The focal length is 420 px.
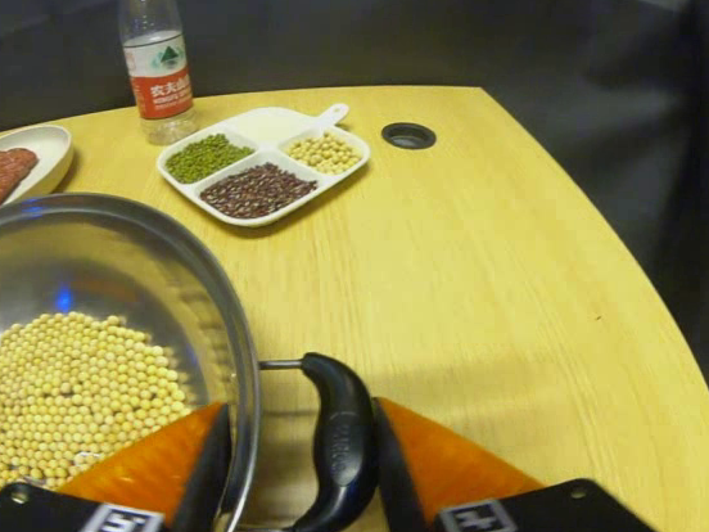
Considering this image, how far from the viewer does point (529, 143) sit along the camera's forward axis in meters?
0.39

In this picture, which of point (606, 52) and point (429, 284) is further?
point (606, 52)

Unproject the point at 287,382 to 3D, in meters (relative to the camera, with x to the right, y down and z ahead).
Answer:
(-0.034, 0.070, 0.208)

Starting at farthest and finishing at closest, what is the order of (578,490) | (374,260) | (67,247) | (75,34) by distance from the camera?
(75,34), (374,260), (67,247), (578,490)

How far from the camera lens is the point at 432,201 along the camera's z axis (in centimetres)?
31.8

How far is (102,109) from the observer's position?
1.500 ft

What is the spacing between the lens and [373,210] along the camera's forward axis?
310mm

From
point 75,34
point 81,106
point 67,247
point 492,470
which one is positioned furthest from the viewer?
point 81,106

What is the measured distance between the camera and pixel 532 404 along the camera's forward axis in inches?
7.81

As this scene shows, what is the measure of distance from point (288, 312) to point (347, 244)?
72 millimetres

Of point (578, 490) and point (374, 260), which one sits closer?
point (578, 490)

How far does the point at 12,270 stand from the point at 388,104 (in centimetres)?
42.5

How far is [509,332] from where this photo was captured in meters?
0.23

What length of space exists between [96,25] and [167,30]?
0.614ft

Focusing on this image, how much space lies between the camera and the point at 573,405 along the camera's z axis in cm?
19.6

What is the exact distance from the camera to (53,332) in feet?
0.66

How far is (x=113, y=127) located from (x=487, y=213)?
439 mm

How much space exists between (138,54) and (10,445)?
0.38 m

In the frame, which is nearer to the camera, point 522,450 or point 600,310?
point 522,450

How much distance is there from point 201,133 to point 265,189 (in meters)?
0.13

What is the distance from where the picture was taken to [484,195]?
0.33 metres

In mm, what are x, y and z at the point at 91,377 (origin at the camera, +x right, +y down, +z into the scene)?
(-141, 73, 186)

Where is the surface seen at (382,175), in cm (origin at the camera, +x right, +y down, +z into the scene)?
(2.5, -8.6, 34.3)
